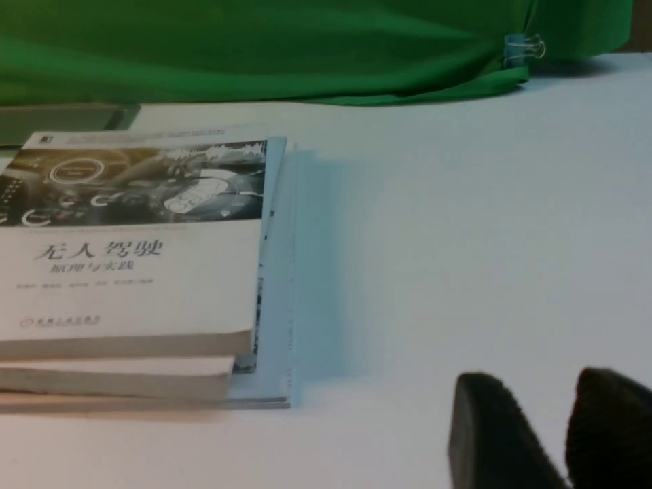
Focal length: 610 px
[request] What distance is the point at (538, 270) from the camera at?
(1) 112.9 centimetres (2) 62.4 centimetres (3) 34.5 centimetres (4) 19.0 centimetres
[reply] (3) 34.5 centimetres
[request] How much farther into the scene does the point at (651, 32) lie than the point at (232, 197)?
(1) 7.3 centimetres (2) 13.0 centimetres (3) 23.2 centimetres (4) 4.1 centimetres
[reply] (3) 23.2 centimetres
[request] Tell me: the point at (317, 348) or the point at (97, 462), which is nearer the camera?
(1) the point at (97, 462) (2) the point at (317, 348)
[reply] (1) the point at (97, 462)
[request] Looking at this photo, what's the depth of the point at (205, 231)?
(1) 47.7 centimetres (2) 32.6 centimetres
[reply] (2) 32.6 centimetres
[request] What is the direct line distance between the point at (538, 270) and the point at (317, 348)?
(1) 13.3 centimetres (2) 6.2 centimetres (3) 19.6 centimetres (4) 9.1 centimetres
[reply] (1) 13.3 centimetres
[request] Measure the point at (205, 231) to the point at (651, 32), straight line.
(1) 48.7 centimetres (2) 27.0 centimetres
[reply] (1) 48.7 centimetres
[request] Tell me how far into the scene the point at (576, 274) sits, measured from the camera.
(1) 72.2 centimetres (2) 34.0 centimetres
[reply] (2) 34.0 centimetres
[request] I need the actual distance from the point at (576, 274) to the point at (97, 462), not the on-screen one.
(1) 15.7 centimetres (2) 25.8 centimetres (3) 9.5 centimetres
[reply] (2) 25.8 centimetres
